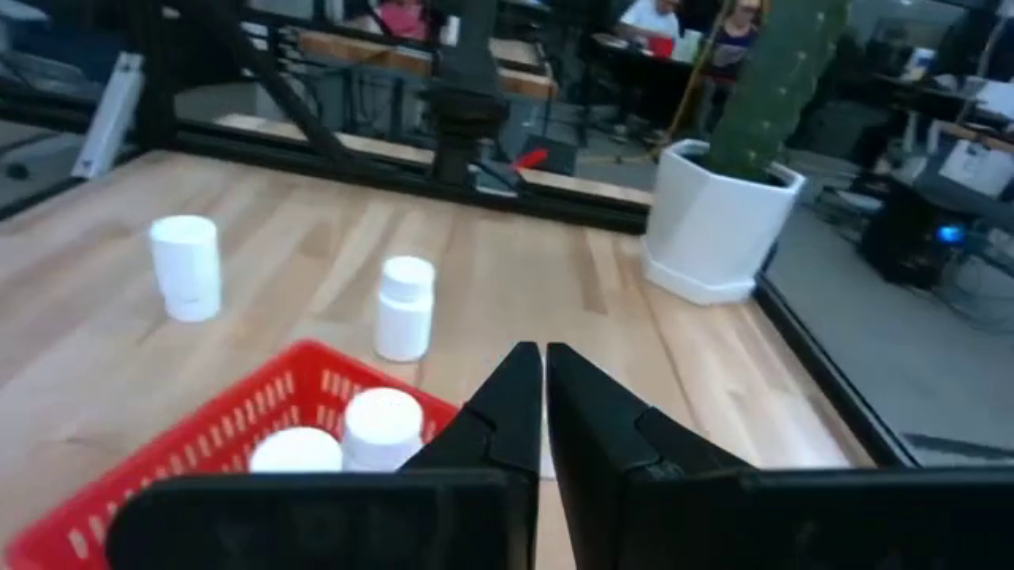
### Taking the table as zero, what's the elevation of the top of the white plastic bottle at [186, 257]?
It reaches 6.9 cm.

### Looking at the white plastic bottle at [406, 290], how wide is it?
Just about 3.8 cm.

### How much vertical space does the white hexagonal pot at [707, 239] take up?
It stands 13.2 cm high.

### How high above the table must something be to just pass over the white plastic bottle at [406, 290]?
Its top is 7.0 cm up.

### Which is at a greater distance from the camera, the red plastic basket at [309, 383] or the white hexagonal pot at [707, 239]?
The white hexagonal pot, it's more distant.

